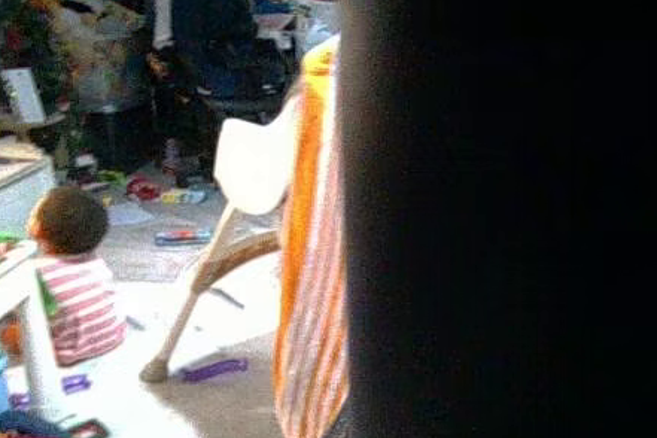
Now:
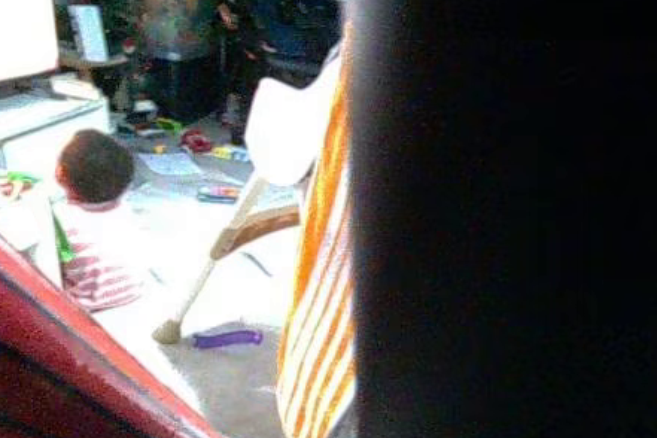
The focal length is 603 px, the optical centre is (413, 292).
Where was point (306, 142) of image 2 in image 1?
[275, 172]
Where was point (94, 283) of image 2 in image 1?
[75, 333]
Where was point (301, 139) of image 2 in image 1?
[272, 169]
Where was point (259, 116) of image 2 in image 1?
[227, 153]
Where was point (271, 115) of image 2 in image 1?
[240, 150]
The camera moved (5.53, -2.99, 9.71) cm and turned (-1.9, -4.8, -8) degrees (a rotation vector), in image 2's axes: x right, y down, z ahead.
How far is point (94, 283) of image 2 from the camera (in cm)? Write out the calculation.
Match in image 1: (75, 333)
Lens distortion: small
Corrected for the turn = (75, 333) rotated by (1.9, 4.8, 8) degrees = (138, 270)
Parallax in x = 138 - 94 = 44 px
Pixels from centre = 138 - 413 = -275 px
Depth = (focal length · move right - pixels from centre · move ahead) / parallax = (603 · 5.53 - (-275) · 9.71) / 44 = (3334.59 - (-2670.25)) / 44 = 6004.84 / 44 = 136.5 cm
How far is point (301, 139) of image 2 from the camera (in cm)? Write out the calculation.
Match in image 1: (272, 169)
Lens distortion: small
Corrected for the turn = (272, 169) rotated by (1.9, 4.8, 8) degrees = (343, 135)
Parallax in x = 343 - 301 = 42 px
Pixels from centre = 343 - 413 = -70 px
Depth = (focal length · move right - pixels from centre · move ahead) / parallax = (603 · 5.53 - (-70) · 9.71) / 42 = (3334.59 - (-679.7)) / 42 = 4014.29 / 42 = 95.6 cm
